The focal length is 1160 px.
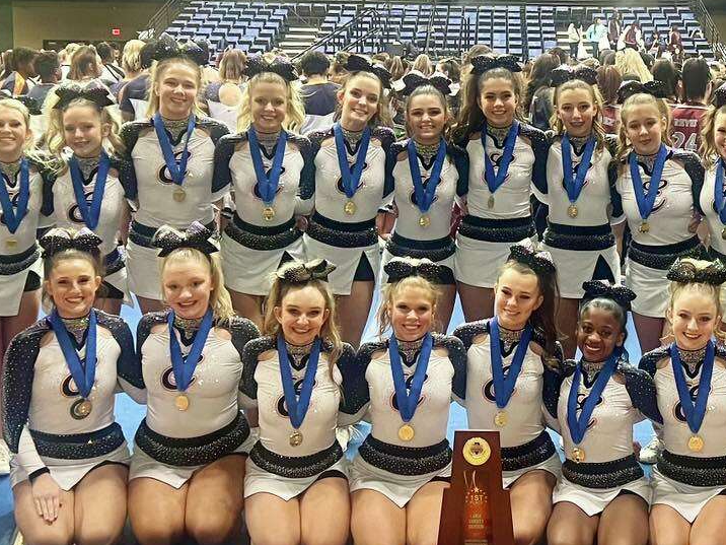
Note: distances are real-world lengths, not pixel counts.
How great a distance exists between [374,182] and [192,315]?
0.95 m

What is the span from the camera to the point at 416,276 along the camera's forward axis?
359 cm

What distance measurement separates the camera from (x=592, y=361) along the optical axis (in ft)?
11.5

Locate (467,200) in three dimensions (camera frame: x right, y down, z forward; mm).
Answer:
(387, -264, 4250)

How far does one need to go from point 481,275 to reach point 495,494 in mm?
1120

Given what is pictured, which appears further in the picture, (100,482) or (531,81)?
(531,81)

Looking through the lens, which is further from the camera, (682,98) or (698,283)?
(682,98)

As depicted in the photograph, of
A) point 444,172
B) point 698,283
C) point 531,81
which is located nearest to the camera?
point 698,283

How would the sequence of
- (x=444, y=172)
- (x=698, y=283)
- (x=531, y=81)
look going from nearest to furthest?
(x=698, y=283) → (x=444, y=172) → (x=531, y=81)

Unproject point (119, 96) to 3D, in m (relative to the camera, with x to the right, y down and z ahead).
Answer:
(-1.39, -1.01, 6.95)

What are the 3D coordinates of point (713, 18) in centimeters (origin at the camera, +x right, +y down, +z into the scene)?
(627, -456, 2039)

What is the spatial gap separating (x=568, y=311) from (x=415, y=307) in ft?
3.02

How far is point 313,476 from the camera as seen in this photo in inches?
143

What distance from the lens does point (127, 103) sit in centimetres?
670

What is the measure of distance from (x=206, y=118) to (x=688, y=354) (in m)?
2.10

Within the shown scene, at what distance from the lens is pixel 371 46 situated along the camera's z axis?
17471 mm

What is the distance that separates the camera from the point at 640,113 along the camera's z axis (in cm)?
399

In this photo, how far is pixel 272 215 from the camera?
4322mm

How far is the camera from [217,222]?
434 centimetres

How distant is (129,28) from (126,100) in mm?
15840

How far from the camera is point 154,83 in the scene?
4316 millimetres

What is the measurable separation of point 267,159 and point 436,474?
53.5 inches

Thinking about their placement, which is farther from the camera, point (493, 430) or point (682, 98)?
point (682, 98)
